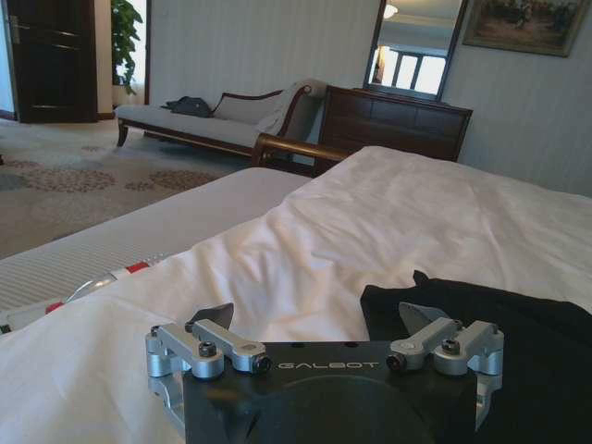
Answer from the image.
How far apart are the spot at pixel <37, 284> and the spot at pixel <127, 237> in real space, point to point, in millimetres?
235
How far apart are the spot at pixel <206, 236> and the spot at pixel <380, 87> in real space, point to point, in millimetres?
2717
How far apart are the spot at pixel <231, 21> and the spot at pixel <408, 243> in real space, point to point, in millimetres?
3446
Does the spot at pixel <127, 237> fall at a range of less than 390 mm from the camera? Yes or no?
No
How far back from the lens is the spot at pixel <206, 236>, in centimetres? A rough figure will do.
90
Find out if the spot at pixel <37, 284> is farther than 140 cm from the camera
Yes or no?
No
